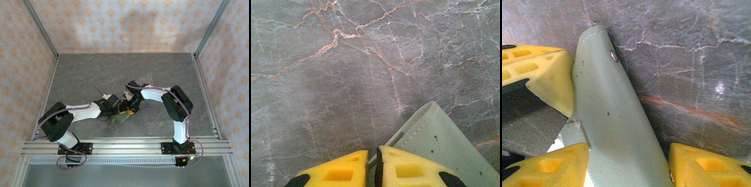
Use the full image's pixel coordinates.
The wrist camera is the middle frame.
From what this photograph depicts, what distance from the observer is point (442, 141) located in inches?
3.55

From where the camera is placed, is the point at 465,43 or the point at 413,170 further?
the point at 465,43

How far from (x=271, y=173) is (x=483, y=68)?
5.42 inches

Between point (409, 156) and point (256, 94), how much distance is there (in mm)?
79

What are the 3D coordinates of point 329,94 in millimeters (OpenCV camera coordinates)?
(-25, 1, 92)

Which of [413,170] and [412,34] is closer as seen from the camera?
[413,170]

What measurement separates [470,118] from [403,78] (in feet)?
0.172

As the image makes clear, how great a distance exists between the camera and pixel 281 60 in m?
0.085

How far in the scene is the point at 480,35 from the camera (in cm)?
10.9

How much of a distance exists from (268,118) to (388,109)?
0.063 metres

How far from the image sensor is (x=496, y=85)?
0.375ft

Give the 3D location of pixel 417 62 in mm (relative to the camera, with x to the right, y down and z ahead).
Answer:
(24, -18, 101)

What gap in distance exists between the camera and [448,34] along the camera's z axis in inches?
4.11

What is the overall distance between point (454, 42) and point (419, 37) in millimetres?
23

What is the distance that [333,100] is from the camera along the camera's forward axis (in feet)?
0.304

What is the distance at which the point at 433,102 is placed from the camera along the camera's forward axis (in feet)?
0.312

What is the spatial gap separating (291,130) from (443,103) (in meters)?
0.088

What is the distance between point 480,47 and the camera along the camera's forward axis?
0.110 m

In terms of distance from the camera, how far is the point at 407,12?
0.321 ft

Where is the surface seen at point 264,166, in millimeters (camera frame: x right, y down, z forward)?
(-57, 37, 87)

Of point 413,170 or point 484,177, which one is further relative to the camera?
point 484,177
